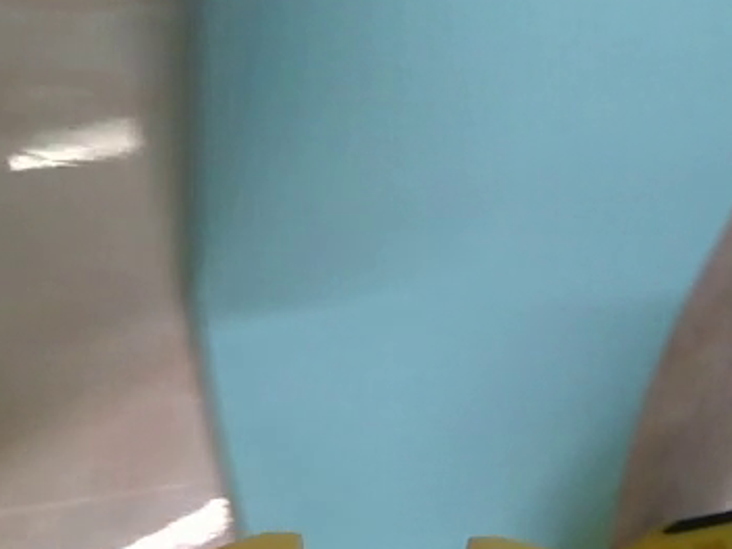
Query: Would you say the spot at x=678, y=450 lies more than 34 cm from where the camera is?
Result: no
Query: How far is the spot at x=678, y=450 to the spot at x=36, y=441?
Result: 17.4 cm
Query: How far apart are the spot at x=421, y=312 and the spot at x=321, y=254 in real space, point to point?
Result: 2.6 cm
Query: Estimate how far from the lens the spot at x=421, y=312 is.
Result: 14.8 cm
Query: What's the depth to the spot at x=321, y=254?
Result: 13.2 cm
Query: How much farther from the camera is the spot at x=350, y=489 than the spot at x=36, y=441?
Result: 3.8 cm
